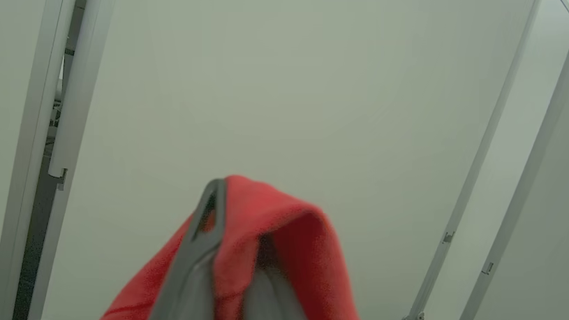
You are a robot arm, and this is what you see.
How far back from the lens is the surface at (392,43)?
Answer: about 77.3 centimetres
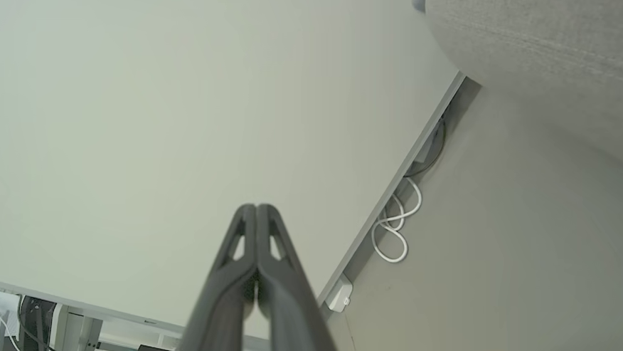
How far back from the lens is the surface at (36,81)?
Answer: about 59.7 centimetres
